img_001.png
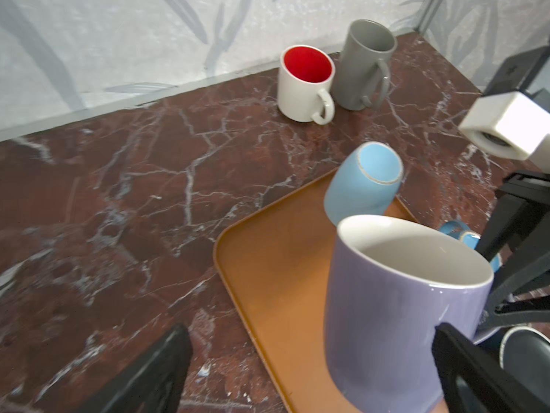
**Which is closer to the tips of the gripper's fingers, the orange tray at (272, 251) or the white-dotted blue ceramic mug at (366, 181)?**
the white-dotted blue ceramic mug

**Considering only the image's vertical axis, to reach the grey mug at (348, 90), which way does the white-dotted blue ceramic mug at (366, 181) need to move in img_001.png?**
up

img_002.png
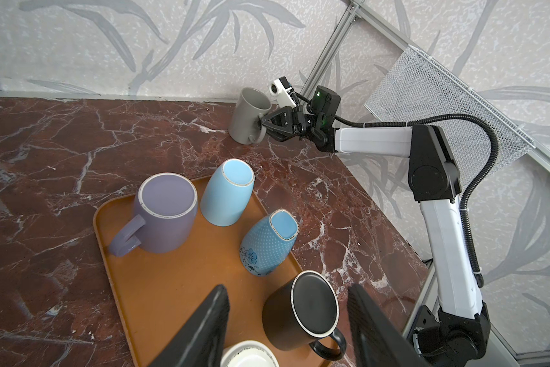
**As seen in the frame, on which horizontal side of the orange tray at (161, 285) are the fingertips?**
right

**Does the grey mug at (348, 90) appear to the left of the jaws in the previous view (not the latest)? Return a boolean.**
false

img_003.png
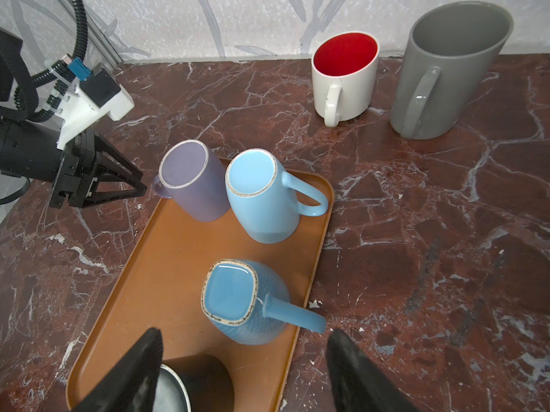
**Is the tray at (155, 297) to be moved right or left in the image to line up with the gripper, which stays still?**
right

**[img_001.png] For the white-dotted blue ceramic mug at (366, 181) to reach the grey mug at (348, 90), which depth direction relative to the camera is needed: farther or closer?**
farther

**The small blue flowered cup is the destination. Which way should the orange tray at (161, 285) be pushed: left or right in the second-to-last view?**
right

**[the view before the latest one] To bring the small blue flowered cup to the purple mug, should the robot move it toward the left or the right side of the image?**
left

